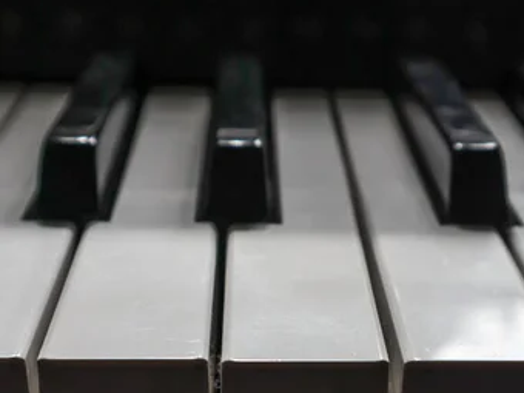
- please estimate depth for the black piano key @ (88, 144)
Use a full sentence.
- The black piano key @ (88, 144) sits 0.291 m from the camera.
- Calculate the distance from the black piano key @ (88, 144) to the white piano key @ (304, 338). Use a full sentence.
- The Euclidean distance from the black piano key @ (88, 144) to the white piano key @ (304, 338) measures 0.076 m.
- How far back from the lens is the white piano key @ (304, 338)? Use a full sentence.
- The white piano key @ (304, 338) lies at roughly 0.236 m from the camera.
